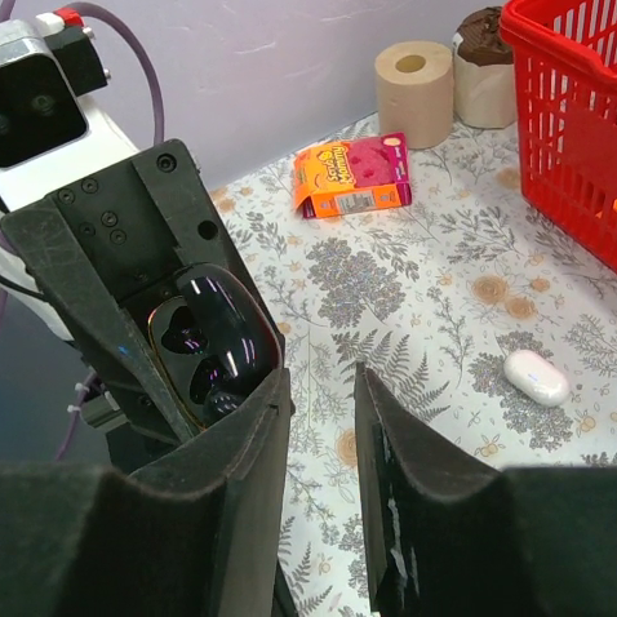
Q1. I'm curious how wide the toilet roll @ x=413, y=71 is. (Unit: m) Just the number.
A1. 0.101

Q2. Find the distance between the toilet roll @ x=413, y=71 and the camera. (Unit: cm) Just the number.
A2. 69.1

